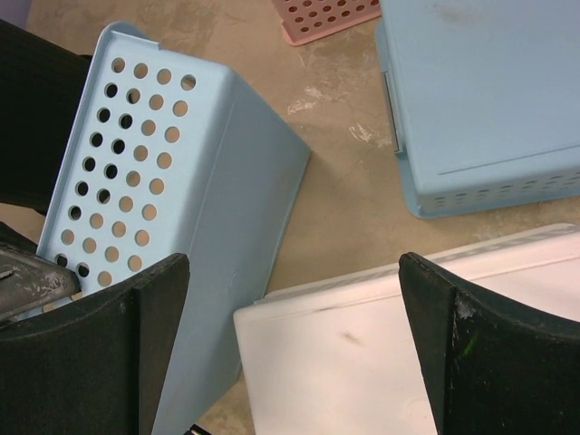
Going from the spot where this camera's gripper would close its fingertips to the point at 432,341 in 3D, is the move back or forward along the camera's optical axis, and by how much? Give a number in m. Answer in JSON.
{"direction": "back", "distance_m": 0.035}

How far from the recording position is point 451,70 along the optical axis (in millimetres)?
247

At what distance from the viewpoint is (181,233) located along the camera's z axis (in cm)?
19.6

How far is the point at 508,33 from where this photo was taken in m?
0.235

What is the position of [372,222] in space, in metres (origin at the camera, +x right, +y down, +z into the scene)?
(0.074, 0.000, 0.343)

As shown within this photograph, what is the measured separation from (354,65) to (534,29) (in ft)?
0.550

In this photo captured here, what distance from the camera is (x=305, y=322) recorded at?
27.2 centimetres

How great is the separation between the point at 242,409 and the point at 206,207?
26.8 cm

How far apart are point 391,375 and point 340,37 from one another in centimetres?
32.7

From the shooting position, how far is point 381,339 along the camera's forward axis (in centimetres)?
25.0

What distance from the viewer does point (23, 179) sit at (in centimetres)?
39.4

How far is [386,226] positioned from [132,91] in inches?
9.38

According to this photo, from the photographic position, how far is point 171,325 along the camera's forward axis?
130 mm

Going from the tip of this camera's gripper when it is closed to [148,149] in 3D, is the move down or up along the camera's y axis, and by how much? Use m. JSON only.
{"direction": "up", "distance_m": 0.056}

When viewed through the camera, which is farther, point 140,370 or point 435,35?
point 435,35

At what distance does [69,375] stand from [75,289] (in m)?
0.153

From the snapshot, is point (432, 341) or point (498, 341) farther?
point (432, 341)

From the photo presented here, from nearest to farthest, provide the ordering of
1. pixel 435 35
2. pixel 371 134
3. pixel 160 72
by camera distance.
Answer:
pixel 160 72 < pixel 435 35 < pixel 371 134

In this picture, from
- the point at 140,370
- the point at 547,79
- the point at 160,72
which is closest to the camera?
the point at 140,370

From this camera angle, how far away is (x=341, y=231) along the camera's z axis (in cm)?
35.4

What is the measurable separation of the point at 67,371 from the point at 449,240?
0.306 m

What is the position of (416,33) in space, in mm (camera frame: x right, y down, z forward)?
(88, -139, 258)

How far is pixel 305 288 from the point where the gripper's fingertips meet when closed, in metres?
0.191

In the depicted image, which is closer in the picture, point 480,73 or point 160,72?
point 160,72

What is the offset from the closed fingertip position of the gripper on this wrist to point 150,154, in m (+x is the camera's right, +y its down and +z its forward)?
(-0.079, -0.053, 0.045)

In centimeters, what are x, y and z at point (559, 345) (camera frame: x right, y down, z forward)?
(4.4, 2.1, 5.9)

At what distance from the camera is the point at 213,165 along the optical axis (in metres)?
0.203
